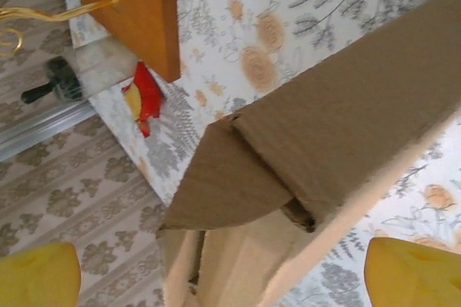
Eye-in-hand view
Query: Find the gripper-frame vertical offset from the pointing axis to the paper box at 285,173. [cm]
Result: Just 1.2 cm up.
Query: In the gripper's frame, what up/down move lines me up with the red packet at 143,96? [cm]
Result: Shift 11.2 cm down.
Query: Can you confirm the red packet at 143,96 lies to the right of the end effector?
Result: No.
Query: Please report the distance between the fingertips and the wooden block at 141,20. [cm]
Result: The gap is 35.2 cm.
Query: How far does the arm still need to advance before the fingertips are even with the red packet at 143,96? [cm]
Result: Approx. 38.4 cm.
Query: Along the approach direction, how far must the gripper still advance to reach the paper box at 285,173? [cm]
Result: 1.9 cm from the fingertips.
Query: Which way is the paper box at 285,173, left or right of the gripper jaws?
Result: Right for the paper box at 285,173.
